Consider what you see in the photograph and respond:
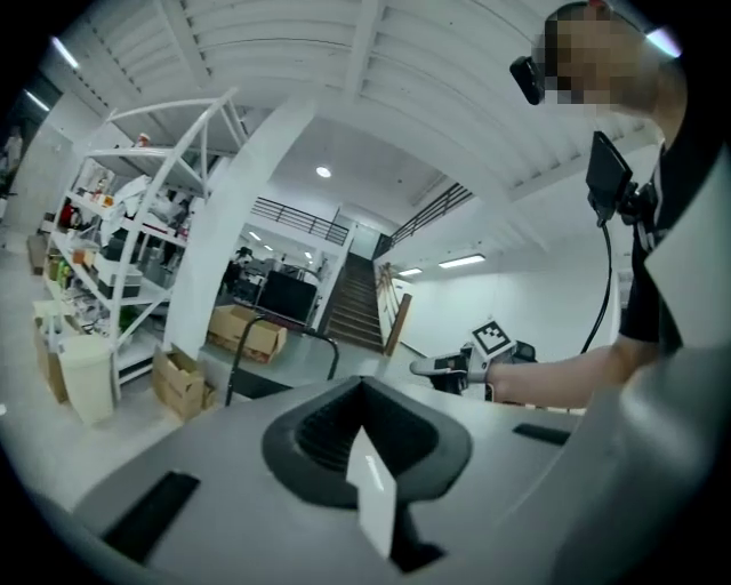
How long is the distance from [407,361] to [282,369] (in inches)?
103.14

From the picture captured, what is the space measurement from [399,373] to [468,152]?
295.7 cm

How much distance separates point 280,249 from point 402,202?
232.78 inches

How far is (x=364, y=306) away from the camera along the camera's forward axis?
4.341 m

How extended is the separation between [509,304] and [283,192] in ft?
29.038

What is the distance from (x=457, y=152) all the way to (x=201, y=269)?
249.5 cm

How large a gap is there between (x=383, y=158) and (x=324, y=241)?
12.463ft

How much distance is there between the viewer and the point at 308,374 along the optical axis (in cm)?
147.9

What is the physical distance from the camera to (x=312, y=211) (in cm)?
699.6

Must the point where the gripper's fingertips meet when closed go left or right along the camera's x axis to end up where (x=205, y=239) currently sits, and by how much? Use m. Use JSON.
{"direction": "left", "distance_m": 1.064}

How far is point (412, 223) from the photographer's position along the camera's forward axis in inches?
191.79

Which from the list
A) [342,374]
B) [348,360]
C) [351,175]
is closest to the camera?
[342,374]

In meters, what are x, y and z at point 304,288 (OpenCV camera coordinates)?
(-0.881, -0.065, 2.555)

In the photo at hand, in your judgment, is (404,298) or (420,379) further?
(404,298)

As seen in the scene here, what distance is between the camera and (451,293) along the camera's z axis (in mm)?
3951

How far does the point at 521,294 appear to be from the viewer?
2.202 m

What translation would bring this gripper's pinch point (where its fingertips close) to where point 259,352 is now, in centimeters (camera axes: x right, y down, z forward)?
(-87.7, 45.6, 119.1)

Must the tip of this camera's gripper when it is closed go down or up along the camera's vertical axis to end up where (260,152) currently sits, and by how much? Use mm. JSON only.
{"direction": "up", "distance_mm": 1124}

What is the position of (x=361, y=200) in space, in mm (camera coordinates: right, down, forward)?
(-27, -3884, 6741)

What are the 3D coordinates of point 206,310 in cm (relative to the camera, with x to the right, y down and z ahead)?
(-117.7, 13.2, 103.8)

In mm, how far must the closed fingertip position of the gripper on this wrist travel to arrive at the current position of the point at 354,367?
2189

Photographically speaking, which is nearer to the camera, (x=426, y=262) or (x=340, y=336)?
(x=340, y=336)

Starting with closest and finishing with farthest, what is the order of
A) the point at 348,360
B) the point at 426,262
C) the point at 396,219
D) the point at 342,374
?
the point at 342,374
the point at 348,360
the point at 426,262
the point at 396,219

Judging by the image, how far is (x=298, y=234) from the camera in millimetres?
6664

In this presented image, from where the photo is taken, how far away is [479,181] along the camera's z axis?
1476mm

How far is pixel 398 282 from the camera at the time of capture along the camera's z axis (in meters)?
5.780

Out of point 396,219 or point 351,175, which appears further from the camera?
point 396,219
